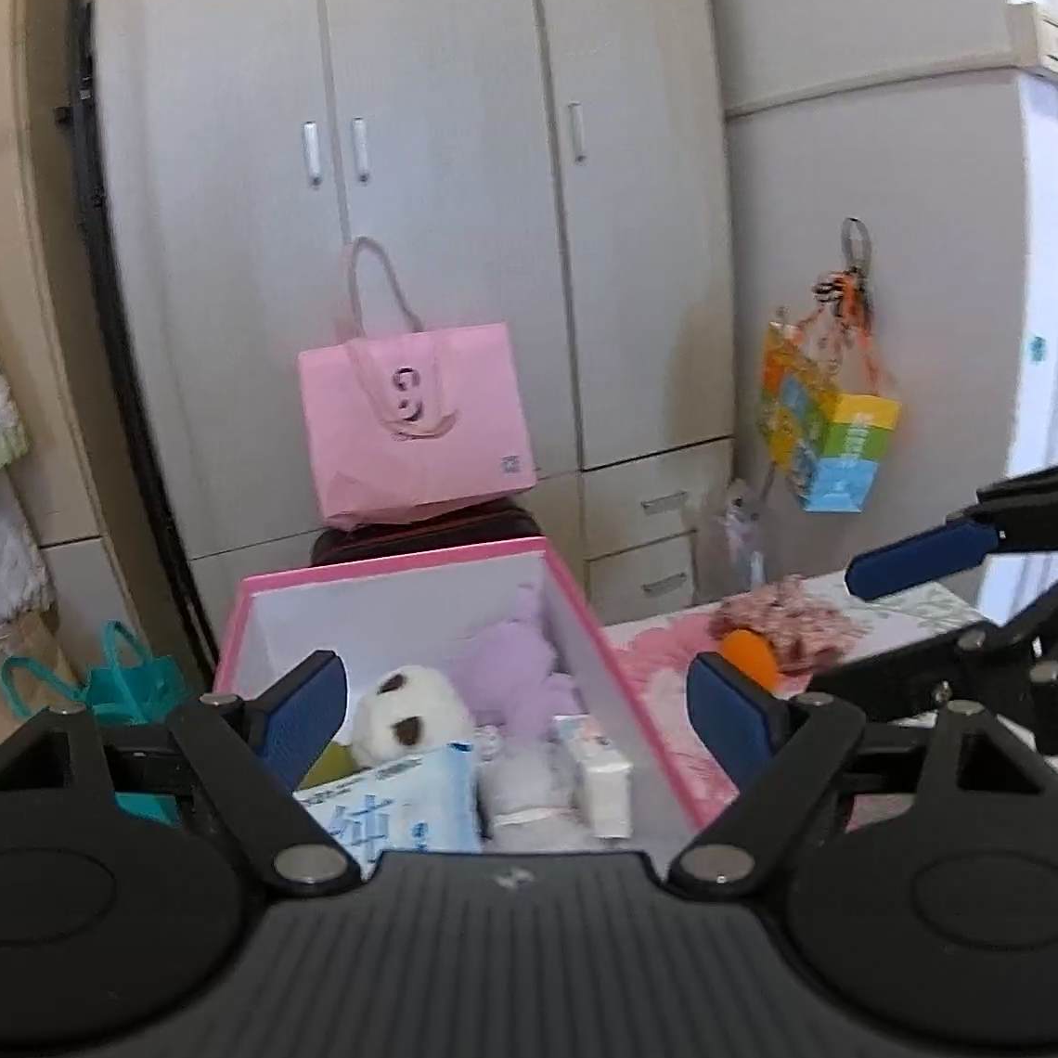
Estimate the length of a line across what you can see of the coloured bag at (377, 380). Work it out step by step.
Actual span ≈ 31.3 cm
Edges: (301, 396), (511, 355)
Span in the image = √((511 - 301)² + (396 - 355)²) = 214 px
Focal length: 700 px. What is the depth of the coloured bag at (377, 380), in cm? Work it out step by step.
Depth = focal length · actual span / span in the image = 700 · 31.3 / 214 = 102.4 cm
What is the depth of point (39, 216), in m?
0.88
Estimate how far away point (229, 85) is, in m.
0.82
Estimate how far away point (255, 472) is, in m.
1.05
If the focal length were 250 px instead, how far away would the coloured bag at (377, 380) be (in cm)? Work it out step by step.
Depth = focal length · actual span / span in the image = 250 · 31.3 / 214 = 36.6 cm
